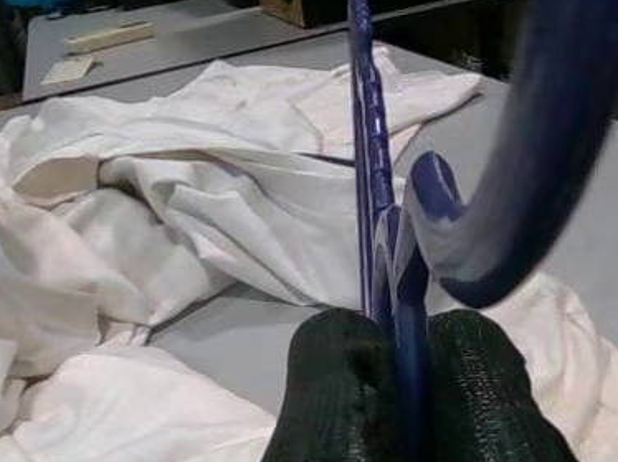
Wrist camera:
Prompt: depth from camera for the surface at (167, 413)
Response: about 0.233 m

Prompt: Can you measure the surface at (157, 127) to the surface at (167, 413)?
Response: about 0.206 m

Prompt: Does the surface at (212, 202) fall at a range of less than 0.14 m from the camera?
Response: no

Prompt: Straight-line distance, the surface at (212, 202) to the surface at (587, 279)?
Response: about 0.184 m

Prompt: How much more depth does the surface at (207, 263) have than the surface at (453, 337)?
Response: about 0.257 m

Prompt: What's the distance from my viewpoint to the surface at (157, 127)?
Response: about 0.395 m

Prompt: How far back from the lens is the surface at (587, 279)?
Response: about 0.306 m

